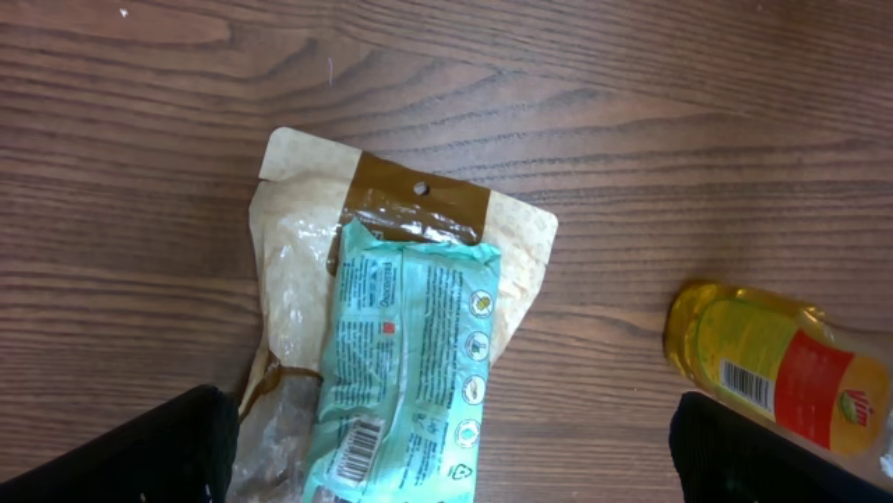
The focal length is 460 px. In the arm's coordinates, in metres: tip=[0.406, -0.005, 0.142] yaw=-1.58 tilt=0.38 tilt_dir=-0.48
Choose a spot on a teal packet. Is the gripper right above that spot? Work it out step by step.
Teal packet: pixel (413, 301)
Where the gripper would land: (402, 299)
Gap right in the picture: about 0.004 m
Gap up in the picture: about -0.001 m
Picture right, in the arm's axes = (cos(yaw), sin(yaw)) = (cos(-1.58), sin(-1.58)) = (-0.009, -1.000)
Picture up, in the arm's axes = (-sin(yaw), cos(yaw)) = (1.000, -0.009)
Move = gap right * picture right + gap up * picture up = 0.004 * (-0.009, -1.000) + (-0.001) * (1.000, -0.009) = (-0.001, -0.004) m
Target = tip + move = (0.406, -0.005) + (-0.001, -0.004) = (0.405, -0.009) m
Distance to move = sqrt((-0.001)^2 + (-0.004)^2) = 0.004 m
Lined up (within 0.02 m)? 0.004 < 0.02, so yes
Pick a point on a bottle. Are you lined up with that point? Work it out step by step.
Bottle: pixel (789, 368)
Where the gripper would land: (402, 299)
Gap right in the picture: about 0.176 m
Gap up in the picture: about -0.033 m
Picture right, in the arm's axes = (cos(yaw), sin(yaw)) = (cos(-1.58), sin(-1.58)) = (-0.009, -1.000)
Picture up, in the arm's axes = (-sin(yaw), cos(yaw)) = (1.000, -0.009)
Move = gap right * picture right + gap up * picture up = 0.176 * (-0.009, -1.000) + (-0.033) * (1.000, -0.009) = (-0.035, -0.176) m
Target = tip + move = (0.406, -0.005) + (-0.035, -0.176) = (0.371, -0.181) m
Distance to move = sqrt((-0.035)^2 + (-0.176)^2) = 0.179 m
Lined up (within 0.02 m)? 0.179 >= 0.02, so no
